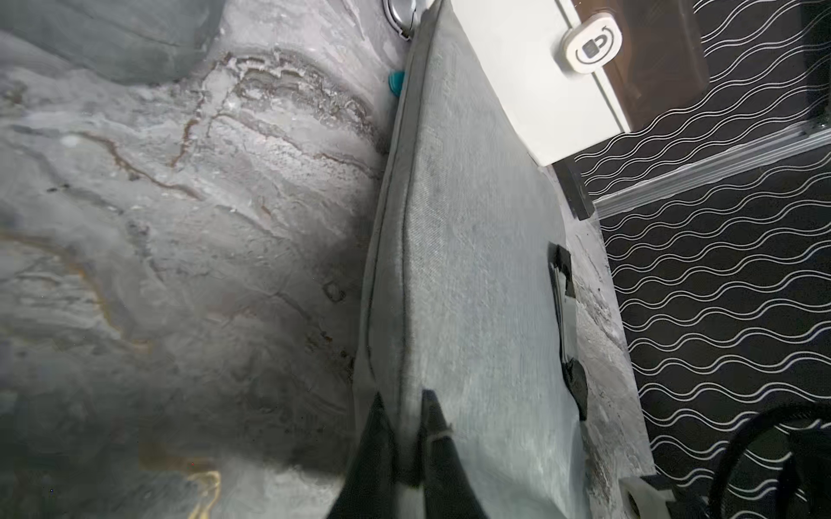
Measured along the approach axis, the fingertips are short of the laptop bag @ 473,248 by 4.2 in.
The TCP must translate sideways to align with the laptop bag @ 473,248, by 1.6 in to the right.
